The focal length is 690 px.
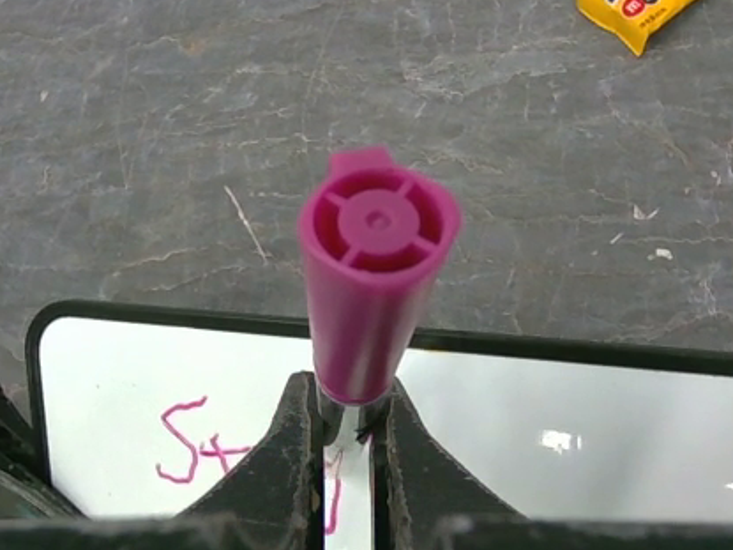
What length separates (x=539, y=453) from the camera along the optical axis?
0.186 m

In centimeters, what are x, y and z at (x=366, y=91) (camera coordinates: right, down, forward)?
(0.0, -11.5, 43.9)

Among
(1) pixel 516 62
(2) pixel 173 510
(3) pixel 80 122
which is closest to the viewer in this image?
(2) pixel 173 510

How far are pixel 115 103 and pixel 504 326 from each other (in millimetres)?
331

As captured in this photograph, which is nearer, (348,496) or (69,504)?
(348,496)

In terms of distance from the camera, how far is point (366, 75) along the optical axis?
1.459 feet

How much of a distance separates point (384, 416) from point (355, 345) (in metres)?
0.053

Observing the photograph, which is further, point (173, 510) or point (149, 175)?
point (149, 175)

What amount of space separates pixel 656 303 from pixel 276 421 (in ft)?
0.841

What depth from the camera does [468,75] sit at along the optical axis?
0.422m

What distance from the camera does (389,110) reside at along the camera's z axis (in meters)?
0.426

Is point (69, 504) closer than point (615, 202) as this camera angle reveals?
Yes

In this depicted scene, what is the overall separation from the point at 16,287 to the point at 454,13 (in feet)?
1.095

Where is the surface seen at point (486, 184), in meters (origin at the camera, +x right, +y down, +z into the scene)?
(0.066, -0.049, 0.383)

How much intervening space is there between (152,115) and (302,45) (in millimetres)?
115

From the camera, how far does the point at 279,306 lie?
383 mm

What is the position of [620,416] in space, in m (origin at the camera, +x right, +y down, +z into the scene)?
(0.066, 0.037, 0.178)

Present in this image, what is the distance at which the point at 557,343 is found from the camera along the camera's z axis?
0.179 meters

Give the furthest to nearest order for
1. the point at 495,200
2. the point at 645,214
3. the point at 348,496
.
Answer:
the point at 495,200 > the point at 645,214 > the point at 348,496

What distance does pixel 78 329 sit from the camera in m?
0.235

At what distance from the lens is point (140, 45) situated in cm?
52.4

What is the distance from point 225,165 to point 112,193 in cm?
8.3

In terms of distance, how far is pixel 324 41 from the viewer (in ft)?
1.540
